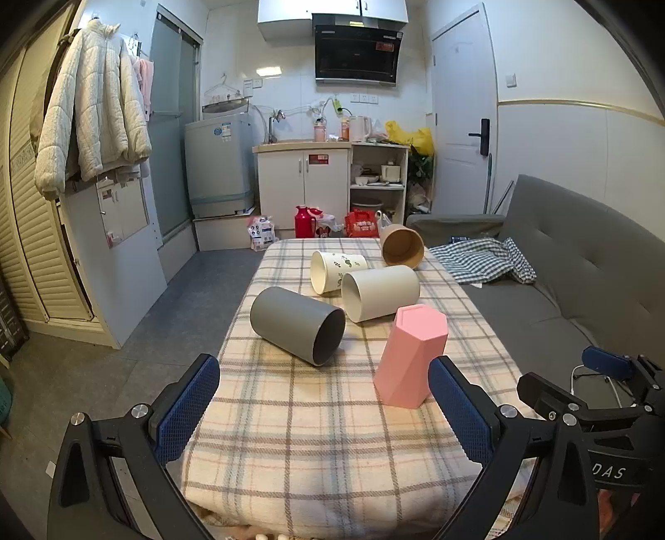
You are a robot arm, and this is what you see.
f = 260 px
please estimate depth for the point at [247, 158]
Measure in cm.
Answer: Approximately 177.9 cm
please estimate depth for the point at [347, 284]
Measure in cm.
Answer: Approximately 37.7 cm
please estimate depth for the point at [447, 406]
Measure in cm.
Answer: Approximately 8.3 cm
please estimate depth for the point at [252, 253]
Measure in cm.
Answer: Approximately 189.7 cm
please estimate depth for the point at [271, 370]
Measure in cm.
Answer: Approximately 28.5 cm
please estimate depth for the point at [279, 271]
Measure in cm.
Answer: Approximately 49.9 cm
